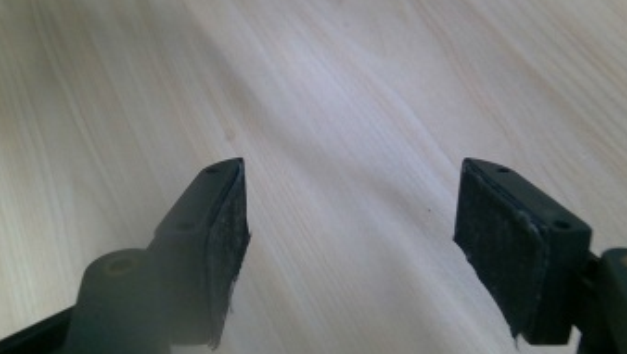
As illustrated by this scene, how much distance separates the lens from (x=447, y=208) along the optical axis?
0.575ft

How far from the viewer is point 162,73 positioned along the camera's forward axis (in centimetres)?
22.0

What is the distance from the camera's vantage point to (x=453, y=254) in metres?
0.169

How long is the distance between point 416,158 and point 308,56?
77 mm

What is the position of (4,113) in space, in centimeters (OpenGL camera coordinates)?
(-17.7, 3.6, -22.8)

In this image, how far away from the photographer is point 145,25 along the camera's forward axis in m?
0.232

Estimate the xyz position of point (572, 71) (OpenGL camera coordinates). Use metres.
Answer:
(0.121, 0.050, -0.185)

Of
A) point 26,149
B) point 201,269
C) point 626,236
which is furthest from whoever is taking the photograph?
point 26,149

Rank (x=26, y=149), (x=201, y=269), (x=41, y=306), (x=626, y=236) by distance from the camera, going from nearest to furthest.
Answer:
(x=201, y=269), (x=626, y=236), (x=41, y=306), (x=26, y=149)

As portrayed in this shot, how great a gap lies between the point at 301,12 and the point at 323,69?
1.54 inches

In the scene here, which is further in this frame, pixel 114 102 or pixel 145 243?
pixel 114 102

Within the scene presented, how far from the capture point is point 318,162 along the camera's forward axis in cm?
19.0

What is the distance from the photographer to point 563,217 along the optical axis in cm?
7.2

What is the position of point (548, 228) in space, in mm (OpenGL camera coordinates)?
(40, -9, -69)

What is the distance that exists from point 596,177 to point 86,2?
0.294m

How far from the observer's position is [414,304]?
0.166m

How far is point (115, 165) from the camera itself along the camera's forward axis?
0.676 feet

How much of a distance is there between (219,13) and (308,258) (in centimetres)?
14.7

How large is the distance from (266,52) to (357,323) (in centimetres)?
14.1

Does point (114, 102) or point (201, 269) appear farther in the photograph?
point (114, 102)

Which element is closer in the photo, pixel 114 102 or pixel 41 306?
pixel 41 306

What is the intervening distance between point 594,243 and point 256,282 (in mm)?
141

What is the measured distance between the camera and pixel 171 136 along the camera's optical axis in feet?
0.676
